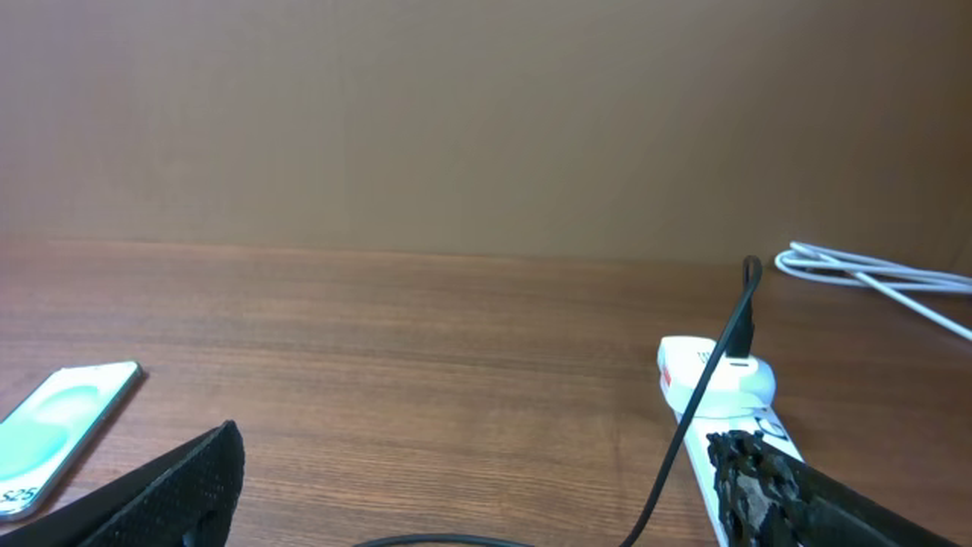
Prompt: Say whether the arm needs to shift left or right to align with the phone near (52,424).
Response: left

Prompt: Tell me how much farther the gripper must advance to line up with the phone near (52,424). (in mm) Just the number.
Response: 199

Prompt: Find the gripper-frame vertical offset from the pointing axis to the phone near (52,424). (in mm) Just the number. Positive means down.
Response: 174

